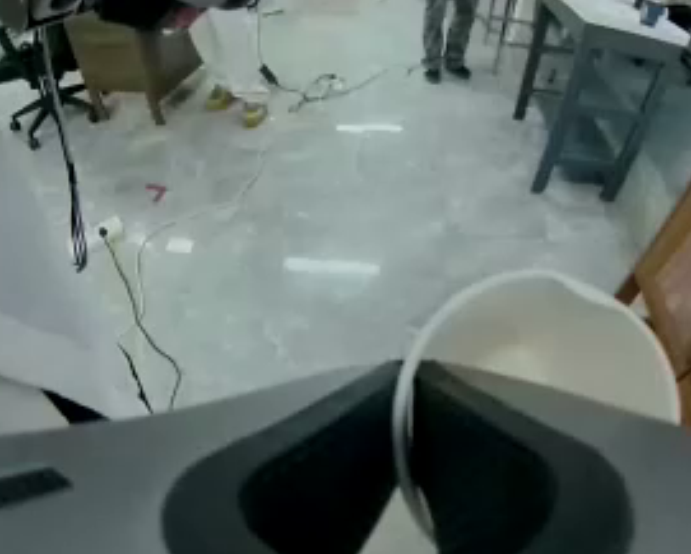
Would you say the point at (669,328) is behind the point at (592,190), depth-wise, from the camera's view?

no

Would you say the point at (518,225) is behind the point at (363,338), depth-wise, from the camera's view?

yes

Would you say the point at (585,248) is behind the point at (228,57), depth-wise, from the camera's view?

no

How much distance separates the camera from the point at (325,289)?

127 centimeters

